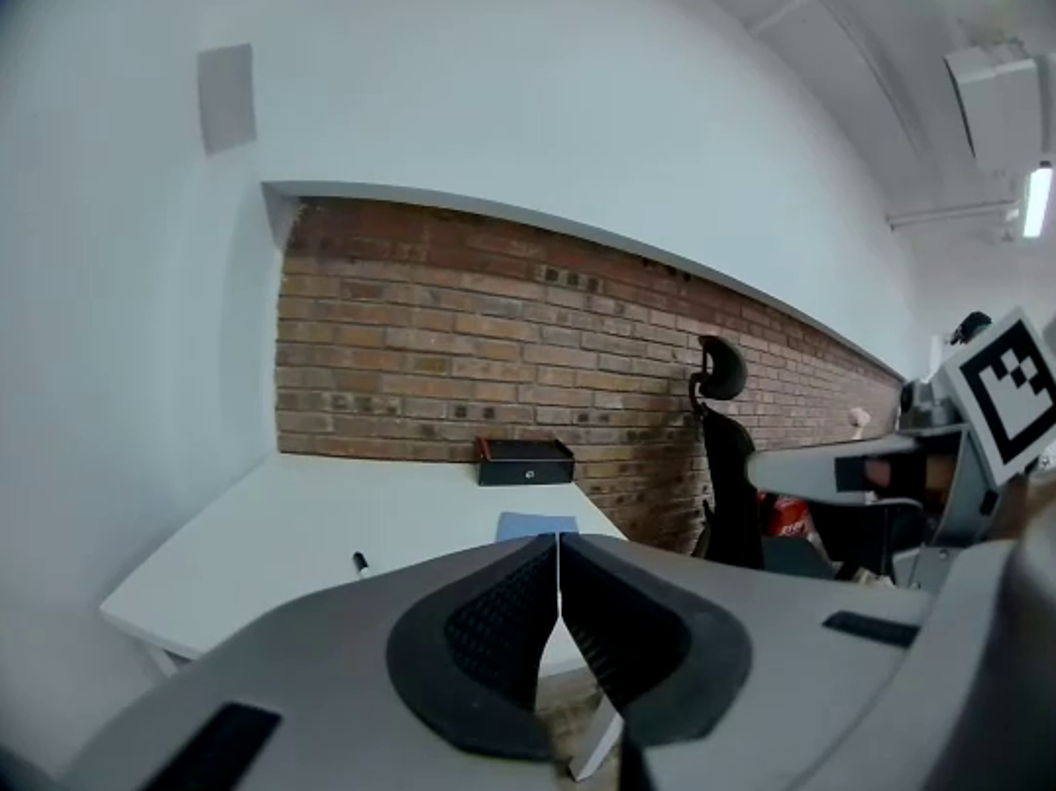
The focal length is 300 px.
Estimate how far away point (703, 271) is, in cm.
89.3
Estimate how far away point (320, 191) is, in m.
0.515
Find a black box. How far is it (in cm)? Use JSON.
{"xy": [523, 462], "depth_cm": 70.7}
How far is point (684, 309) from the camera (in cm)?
100.0
